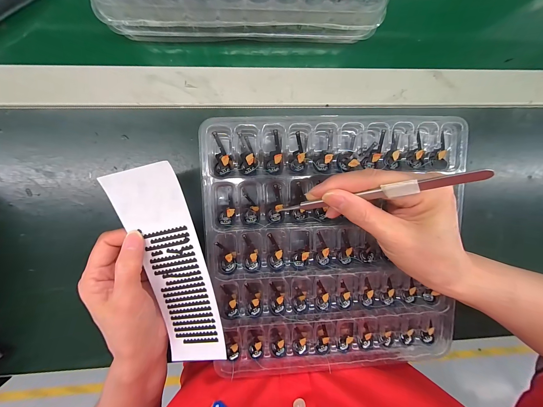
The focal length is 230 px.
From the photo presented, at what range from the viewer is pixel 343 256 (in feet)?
0.794

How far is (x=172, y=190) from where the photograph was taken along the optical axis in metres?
0.198

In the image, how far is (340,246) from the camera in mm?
239

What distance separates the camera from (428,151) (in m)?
0.233

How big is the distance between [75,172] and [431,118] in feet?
1.214

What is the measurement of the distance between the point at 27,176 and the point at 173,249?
0.606 feet

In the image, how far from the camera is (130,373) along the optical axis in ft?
0.692

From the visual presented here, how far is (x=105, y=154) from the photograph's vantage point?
0.814 ft

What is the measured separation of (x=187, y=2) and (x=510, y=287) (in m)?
0.355

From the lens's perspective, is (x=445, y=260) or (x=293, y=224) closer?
(x=445, y=260)

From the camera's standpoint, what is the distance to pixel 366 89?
0.259 meters

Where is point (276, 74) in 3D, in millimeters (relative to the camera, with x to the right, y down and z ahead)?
(5, -138, 244)

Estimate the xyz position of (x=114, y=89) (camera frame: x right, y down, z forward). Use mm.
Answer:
(-167, -121, 243)

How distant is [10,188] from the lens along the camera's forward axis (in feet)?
0.797

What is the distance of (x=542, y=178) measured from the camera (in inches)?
11.33

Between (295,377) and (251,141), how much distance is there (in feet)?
0.815

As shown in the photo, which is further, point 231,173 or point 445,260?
point 231,173

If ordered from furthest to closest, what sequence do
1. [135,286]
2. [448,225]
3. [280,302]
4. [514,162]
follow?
[514,162] → [280,302] → [135,286] → [448,225]

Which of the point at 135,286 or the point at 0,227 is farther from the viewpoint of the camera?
the point at 0,227

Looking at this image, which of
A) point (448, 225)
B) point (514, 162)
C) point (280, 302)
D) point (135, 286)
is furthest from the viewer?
point (514, 162)

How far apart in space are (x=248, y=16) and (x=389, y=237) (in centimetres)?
22.5

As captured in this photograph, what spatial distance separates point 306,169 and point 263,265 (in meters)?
0.107

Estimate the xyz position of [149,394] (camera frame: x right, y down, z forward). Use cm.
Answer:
(-13.5, 21.1, 25.3)
